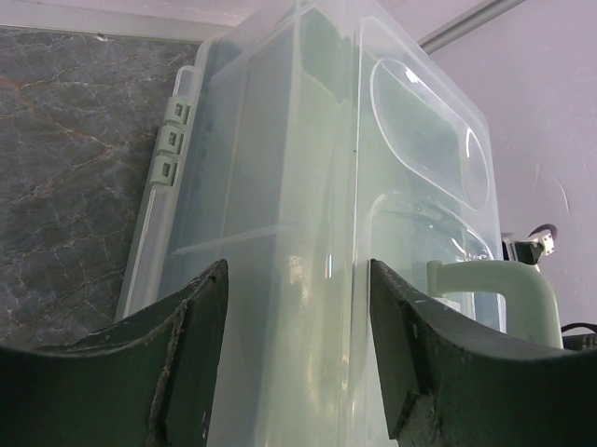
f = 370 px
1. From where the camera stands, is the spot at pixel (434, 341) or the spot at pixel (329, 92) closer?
the spot at pixel (434, 341)
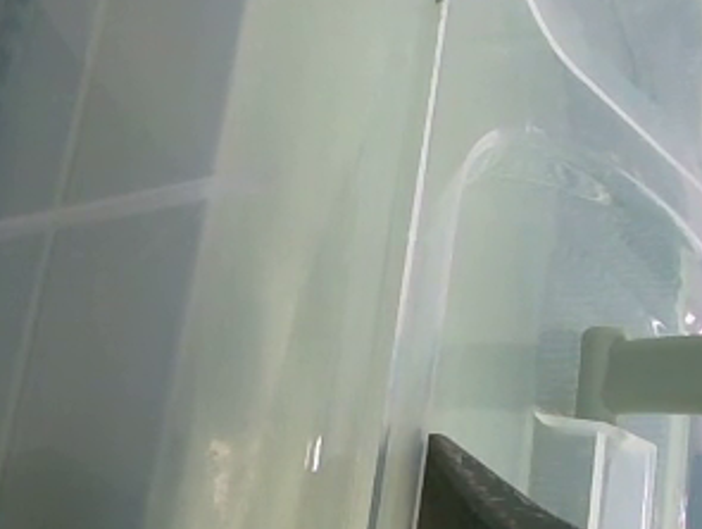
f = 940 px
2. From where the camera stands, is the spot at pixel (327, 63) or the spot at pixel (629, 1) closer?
the spot at pixel (327, 63)
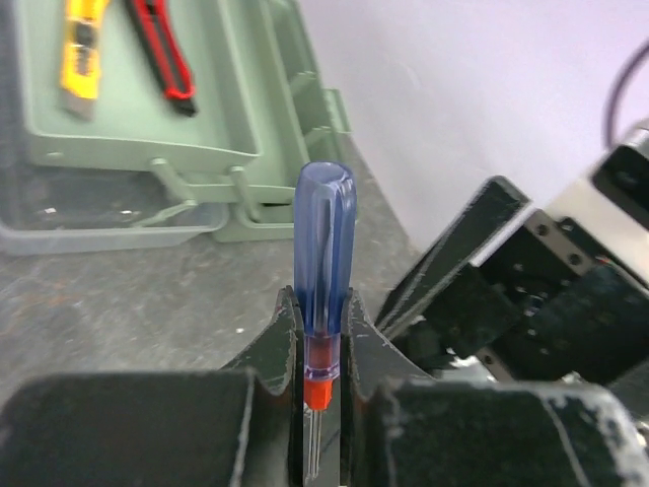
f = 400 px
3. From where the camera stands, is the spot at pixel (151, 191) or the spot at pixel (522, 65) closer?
the spot at pixel (151, 191)
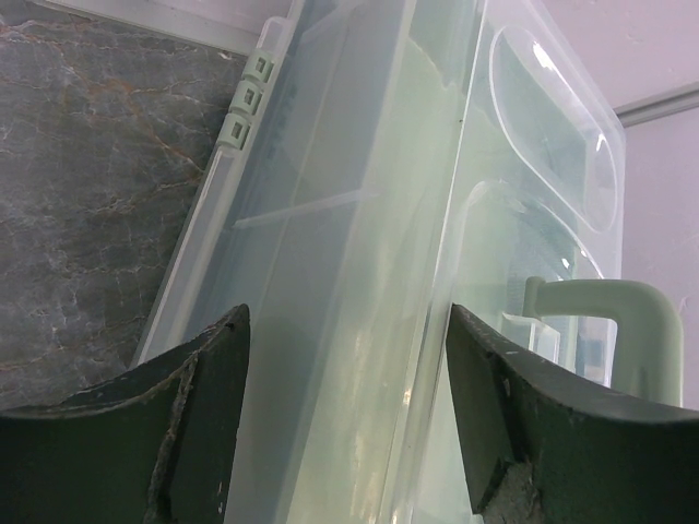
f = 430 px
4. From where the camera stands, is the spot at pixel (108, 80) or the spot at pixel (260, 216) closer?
the spot at pixel (260, 216)
